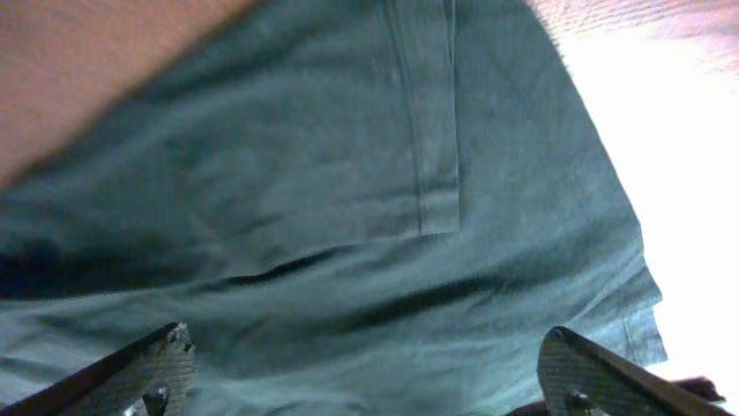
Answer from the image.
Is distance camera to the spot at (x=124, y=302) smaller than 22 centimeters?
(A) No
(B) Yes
(A) No
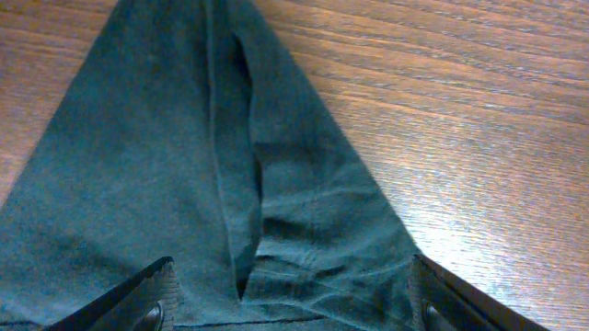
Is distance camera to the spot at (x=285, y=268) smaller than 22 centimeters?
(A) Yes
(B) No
(A) Yes
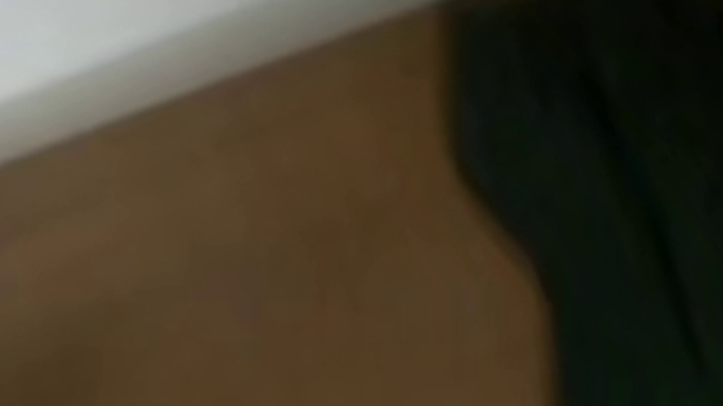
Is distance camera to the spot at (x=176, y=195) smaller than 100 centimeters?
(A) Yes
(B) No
(A) Yes
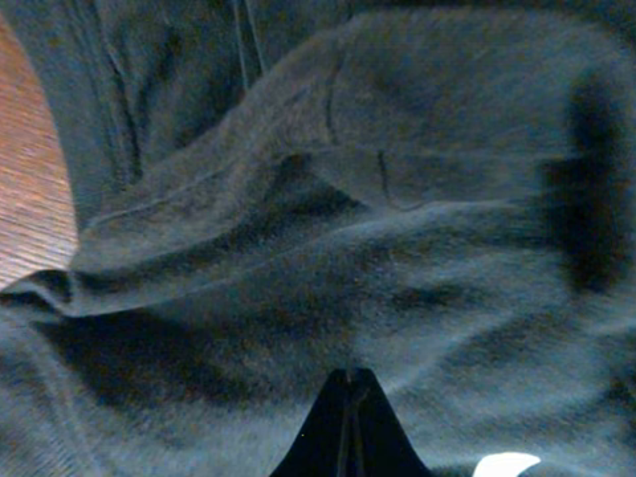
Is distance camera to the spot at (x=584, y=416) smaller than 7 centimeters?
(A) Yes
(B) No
(B) No
